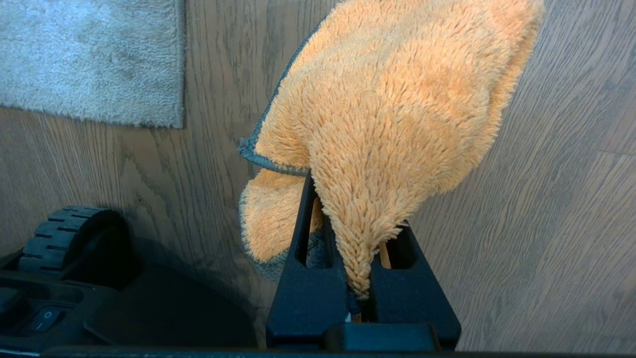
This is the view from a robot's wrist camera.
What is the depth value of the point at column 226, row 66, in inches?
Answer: The point at column 226, row 66 sits about 15.4 inches away.
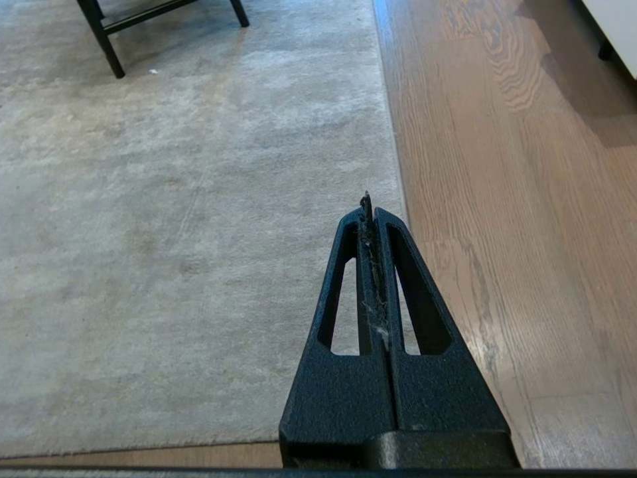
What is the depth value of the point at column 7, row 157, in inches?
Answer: The point at column 7, row 157 sits about 45.2 inches away.
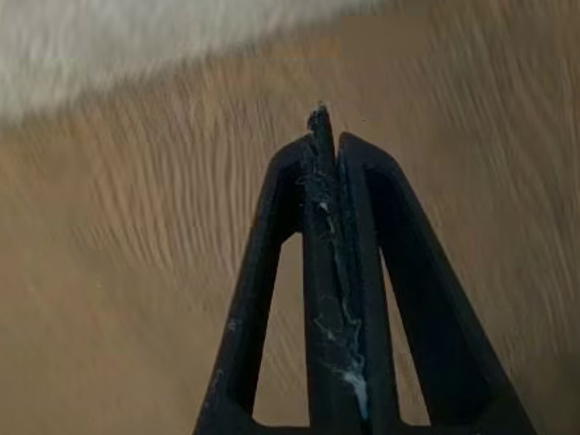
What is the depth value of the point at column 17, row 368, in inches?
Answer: The point at column 17, row 368 sits about 20.9 inches away.
